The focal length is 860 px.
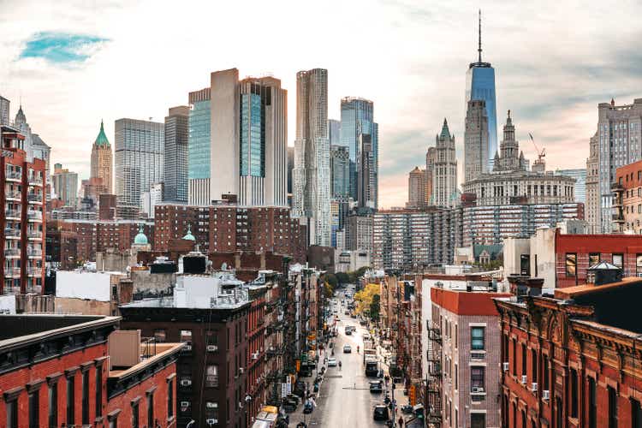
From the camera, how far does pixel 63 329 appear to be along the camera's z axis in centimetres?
2861

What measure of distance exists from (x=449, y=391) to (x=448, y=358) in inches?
108

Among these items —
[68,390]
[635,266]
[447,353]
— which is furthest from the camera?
[447,353]

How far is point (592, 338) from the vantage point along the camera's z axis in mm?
28453

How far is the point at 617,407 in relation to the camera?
2642 cm

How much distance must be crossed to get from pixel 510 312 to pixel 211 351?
24913 millimetres

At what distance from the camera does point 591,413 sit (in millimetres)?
29312

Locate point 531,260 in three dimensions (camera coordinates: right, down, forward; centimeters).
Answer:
(1369, 304, 5581)

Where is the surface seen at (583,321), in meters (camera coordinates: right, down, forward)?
(8.98, 3.68, 29.33)

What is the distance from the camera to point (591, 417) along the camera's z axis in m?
29.3

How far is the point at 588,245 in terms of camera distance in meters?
50.5

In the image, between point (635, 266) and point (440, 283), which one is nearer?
point (635, 266)

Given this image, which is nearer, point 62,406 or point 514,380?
point 62,406

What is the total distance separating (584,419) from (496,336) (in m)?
26.8

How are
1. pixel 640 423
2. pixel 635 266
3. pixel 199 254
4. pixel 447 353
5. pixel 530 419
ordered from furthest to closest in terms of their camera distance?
pixel 199 254, pixel 447 353, pixel 635 266, pixel 530 419, pixel 640 423

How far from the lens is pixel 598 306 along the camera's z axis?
31.4 metres

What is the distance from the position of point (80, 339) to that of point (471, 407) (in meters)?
32.2

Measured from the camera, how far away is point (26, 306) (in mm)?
58281

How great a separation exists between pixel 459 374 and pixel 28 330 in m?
32.4

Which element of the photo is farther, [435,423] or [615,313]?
[435,423]

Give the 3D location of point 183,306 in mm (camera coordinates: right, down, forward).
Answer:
(-10011, 6705, 62438)

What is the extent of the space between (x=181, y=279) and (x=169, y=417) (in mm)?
19919

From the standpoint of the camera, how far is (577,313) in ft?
99.3
